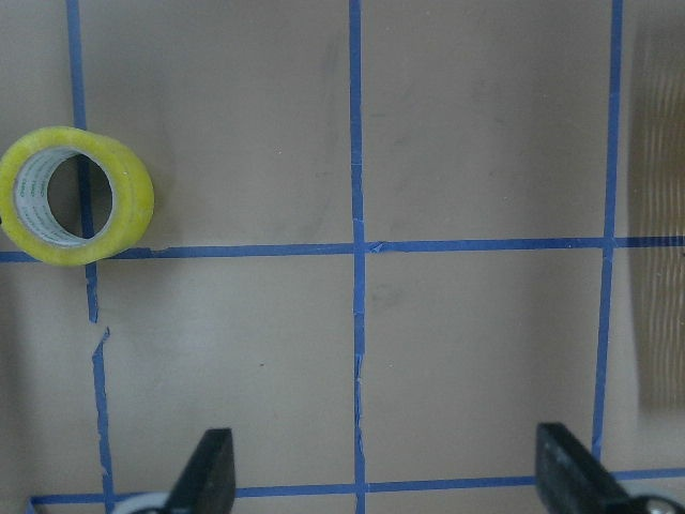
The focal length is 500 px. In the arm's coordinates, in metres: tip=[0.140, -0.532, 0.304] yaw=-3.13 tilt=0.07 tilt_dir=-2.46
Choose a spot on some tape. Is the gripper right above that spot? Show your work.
Tape: pixel (135, 202)
Spot straight below the gripper: (343, 300)
Offset right in the picture ≈ -0.168 m
Offset up in the picture ≈ 0.092 m
Picture right, in the arm's axes = (cos(yaw), sin(yaw)) = (cos(-3.13), sin(-3.13)) = (-1.000, -0.012)
Picture up, in the arm's axes = (-sin(yaw), cos(yaw)) = (0.012, -1.000)
Move = offset right · picture right + offset up · picture up = -0.168 · (-1.000, -0.012) + 0.092 · (0.012, -1.000) = (0.169, -0.090) m
Target = tip + move = (0.140, -0.532) + (0.169, -0.090) = (0.309, -0.622) m
Distance to move = √(0.169² + (-0.090)²) = 0.191 m
Lined up (within 0.02 m)? 0.191 ≥ 0.02, so no
